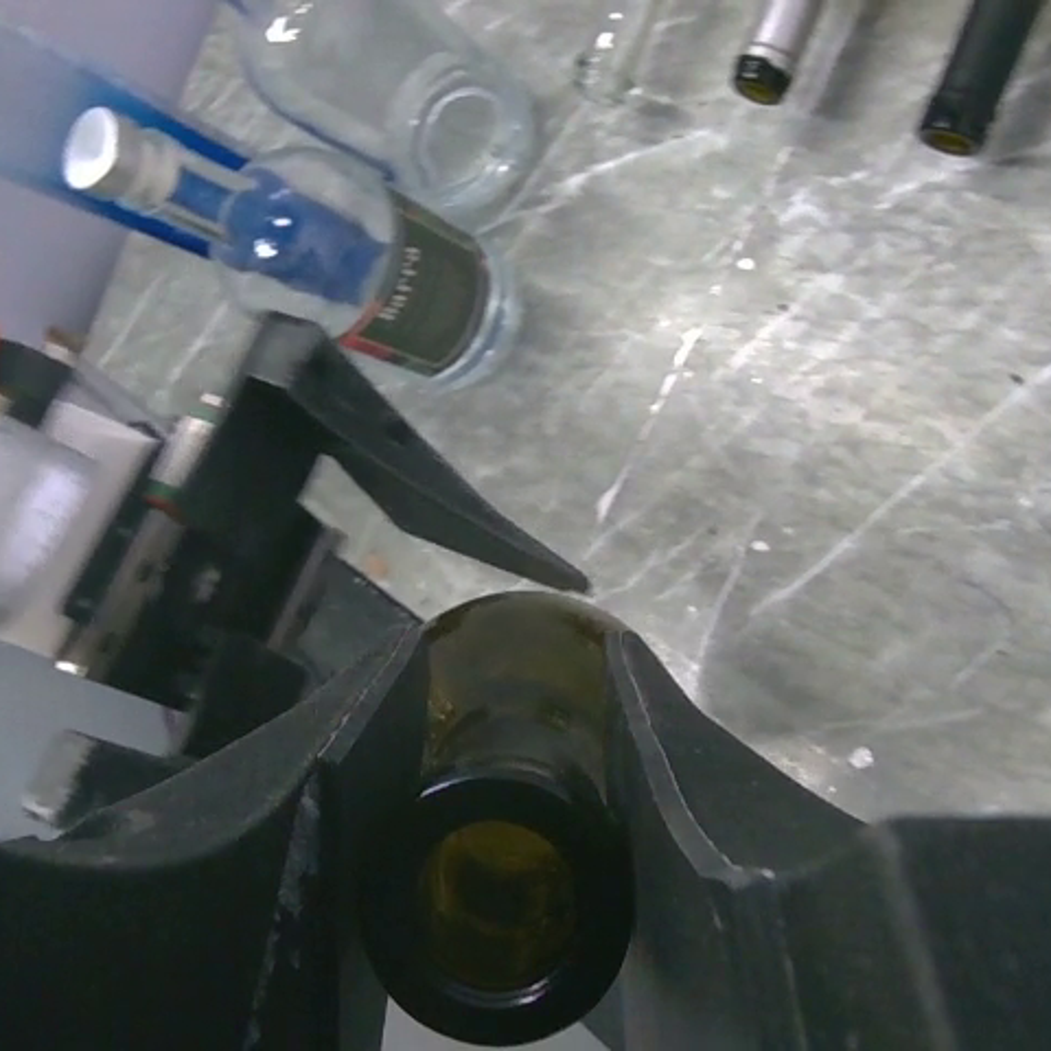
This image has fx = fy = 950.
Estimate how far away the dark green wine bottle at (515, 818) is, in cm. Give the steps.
Actual size ≈ 2.4 cm
Endpoints: (397, 818), (616, 818)
Size in the image = 616 - 397 = 219 px
Distance from the camera = focal length · actual size / size in the image = 950 · 2.4 / 219 = 10.4 cm
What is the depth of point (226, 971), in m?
0.064
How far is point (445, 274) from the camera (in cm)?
48.8
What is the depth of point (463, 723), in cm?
12.1
